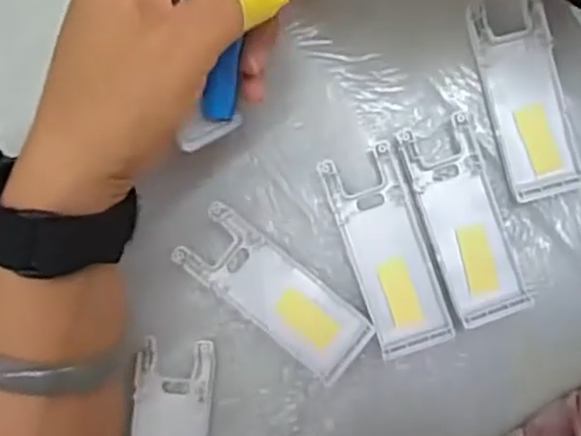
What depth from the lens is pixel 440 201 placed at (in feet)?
1.16

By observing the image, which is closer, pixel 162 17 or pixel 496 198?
pixel 162 17

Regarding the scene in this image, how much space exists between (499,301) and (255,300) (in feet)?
0.42

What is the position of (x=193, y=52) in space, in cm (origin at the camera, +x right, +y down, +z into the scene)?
(-3.4, -5.9, 25.8)

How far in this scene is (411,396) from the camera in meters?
0.36

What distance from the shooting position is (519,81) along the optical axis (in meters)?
0.36

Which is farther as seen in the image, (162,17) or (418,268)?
(418,268)

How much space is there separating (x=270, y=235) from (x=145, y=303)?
7.5 cm

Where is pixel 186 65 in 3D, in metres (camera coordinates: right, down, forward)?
(-0.036, -0.054, 0.259)

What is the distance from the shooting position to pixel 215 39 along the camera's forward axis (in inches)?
10.14

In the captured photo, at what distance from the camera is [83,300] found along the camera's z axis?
30.5cm

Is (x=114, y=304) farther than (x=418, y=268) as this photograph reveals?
No

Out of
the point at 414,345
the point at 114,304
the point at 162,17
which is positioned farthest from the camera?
the point at 414,345

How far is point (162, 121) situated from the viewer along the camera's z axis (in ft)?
0.87

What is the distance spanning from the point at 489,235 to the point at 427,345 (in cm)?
6.6

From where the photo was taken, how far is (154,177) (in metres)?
0.38

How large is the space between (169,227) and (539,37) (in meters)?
0.22

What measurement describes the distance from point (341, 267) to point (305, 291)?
0.02 meters

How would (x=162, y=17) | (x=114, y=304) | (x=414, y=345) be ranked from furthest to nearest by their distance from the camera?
1. (x=414, y=345)
2. (x=114, y=304)
3. (x=162, y=17)

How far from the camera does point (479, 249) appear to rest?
0.35 meters

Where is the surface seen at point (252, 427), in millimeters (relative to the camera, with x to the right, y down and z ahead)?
(-20, 110, 372)

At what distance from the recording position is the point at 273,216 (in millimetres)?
372
